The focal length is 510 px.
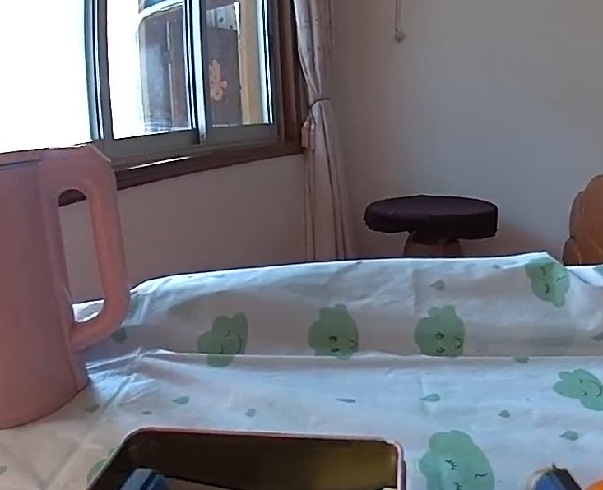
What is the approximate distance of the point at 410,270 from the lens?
17.96 inches

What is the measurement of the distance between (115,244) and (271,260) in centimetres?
179.2

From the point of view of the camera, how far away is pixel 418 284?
1.452 feet

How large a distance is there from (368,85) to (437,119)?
401 mm

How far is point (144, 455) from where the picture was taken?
0.252 meters

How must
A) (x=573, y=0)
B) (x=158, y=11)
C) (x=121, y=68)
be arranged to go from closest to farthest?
(x=121, y=68), (x=158, y=11), (x=573, y=0)

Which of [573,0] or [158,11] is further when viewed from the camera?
[573,0]

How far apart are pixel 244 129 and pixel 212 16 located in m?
0.525

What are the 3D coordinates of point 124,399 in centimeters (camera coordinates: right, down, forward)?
(-14.3, 11.7, 37.0)

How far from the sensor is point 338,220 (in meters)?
2.434

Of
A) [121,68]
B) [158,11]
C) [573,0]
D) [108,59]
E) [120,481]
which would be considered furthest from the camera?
[573,0]

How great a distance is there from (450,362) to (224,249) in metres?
1.539

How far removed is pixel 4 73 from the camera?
110.4cm

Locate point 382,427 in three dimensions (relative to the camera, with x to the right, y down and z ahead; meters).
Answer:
(0.051, 0.115, 0.302)

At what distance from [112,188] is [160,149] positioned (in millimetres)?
1343

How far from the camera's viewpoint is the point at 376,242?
2.486m

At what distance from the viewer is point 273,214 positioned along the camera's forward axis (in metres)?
2.199

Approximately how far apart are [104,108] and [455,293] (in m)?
1.296

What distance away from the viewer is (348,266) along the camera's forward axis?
0.472 meters

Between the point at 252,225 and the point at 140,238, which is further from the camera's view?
the point at 252,225

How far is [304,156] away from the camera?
242.1cm

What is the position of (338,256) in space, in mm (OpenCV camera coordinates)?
(177, 53, 2422)
